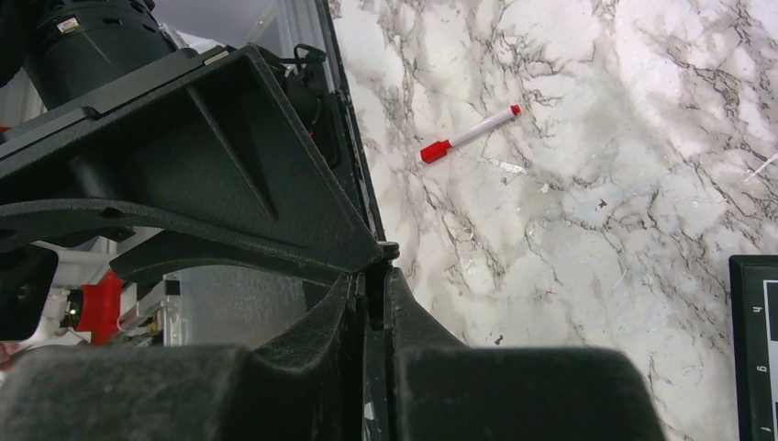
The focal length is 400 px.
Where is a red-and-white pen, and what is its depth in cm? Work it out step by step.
Position in the image: (433, 152)
Edges: (421, 158), (517, 106)
Size in pixels = sqrt((517 - 421)^2 + (158 - 106)^2) = 109 px
Physical size ≈ 10.4 cm
Depth = focal length * physical size / size in pixels = 400 * 10.4 / 109 = 38.2 cm
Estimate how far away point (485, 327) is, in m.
0.345
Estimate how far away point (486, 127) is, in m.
0.367
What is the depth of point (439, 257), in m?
0.389
